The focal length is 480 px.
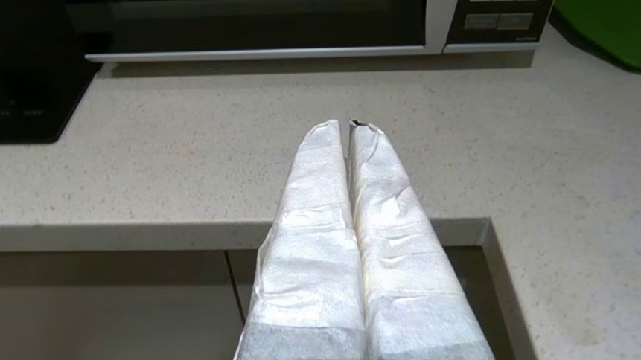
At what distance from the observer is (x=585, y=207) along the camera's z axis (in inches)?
15.69

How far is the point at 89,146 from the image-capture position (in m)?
0.451

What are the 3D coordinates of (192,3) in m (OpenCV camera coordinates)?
(-0.130, -0.178, 0.469)

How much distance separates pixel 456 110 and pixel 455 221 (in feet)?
0.454

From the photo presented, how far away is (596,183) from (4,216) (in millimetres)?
504

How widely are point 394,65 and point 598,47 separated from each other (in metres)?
0.232

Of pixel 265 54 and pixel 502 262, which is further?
pixel 265 54

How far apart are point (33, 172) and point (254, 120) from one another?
0.695ft

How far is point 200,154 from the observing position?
44.3cm

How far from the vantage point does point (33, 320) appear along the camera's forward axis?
561 mm

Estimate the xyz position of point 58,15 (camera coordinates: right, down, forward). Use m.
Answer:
(-0.362, -0.227, 0.632)

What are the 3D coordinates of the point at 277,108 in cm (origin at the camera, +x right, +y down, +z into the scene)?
(-4.6, -7.4, 48.8)

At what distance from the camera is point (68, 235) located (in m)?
0.394

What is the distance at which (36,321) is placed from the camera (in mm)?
565

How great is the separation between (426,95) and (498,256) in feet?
0.632

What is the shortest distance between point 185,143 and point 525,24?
360 mm

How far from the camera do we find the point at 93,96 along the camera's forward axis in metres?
0.504

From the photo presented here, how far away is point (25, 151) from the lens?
0.447 m

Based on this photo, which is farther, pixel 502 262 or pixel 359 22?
pixel 359 22

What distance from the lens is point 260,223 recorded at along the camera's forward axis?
390mm

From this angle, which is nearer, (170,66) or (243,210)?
(243,210)
